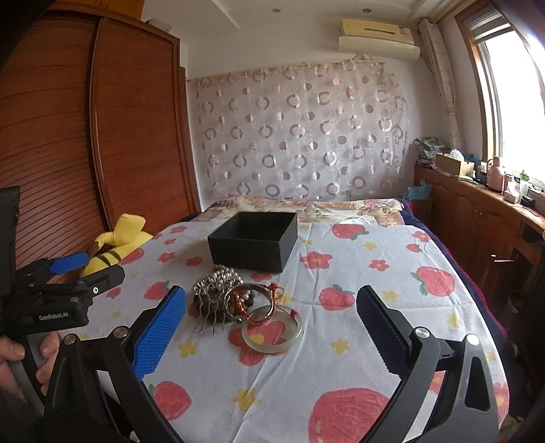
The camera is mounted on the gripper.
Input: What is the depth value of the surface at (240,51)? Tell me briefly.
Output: I'd estimate 1696 millimetres.
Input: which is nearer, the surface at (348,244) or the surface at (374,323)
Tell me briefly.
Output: It looks like the surface at (374,323) is nearer.
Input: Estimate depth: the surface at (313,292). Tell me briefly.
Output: Its depth is about 279 millimetres.
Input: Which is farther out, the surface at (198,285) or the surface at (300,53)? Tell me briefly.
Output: The surface at (300,53) is deeper.
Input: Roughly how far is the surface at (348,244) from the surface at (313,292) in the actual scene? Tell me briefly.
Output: That's roughly 156 millimetres.
